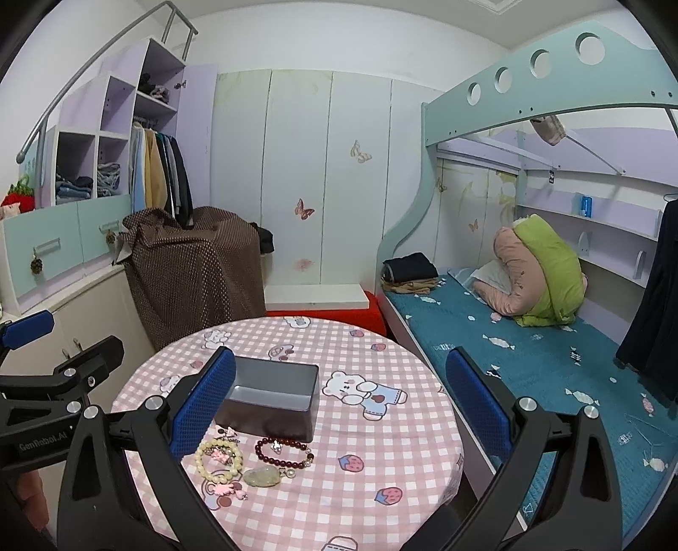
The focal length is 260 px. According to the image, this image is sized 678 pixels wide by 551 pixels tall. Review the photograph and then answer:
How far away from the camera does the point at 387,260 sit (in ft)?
5.341

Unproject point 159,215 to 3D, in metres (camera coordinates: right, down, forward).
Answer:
(-0.891, -0.301, 1.051)

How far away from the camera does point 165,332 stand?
97.8 cm

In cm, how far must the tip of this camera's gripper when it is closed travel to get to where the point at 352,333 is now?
45.7

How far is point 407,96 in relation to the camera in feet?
4.636

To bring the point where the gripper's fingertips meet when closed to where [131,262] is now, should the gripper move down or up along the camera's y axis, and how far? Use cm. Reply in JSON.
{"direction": "up", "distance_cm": 9.2}

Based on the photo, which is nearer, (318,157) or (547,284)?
(547,284)

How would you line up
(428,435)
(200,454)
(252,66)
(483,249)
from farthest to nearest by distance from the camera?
(483,249)
(252,66)
(428,435)
(200,454)

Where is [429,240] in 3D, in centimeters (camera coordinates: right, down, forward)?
(62.3, -24.8, 173.4)

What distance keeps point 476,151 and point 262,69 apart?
1569 millimetres

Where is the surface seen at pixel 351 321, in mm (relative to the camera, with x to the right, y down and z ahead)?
(72, 262, 1474)

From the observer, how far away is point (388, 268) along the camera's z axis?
1.558 metres

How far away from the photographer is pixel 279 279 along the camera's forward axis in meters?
1.730

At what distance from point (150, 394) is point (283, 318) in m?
0.369

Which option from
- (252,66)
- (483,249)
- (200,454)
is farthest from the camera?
(483,249)

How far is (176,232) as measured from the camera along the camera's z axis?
1.034 m

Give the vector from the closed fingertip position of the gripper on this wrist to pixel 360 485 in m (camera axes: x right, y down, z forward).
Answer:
(0.024, 0.208, 0.102)

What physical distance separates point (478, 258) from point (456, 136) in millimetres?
1013

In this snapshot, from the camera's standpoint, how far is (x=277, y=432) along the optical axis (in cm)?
29.2

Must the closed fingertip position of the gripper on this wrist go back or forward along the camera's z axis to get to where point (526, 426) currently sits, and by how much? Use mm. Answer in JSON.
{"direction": "back", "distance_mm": 77}

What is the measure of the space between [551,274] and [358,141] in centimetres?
137.5

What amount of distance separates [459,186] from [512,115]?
3.199 feet

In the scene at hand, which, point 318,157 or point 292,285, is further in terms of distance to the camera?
point 292,285

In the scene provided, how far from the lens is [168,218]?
110.8 cm

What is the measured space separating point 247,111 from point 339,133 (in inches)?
24.15

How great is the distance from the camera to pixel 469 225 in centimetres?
172.4
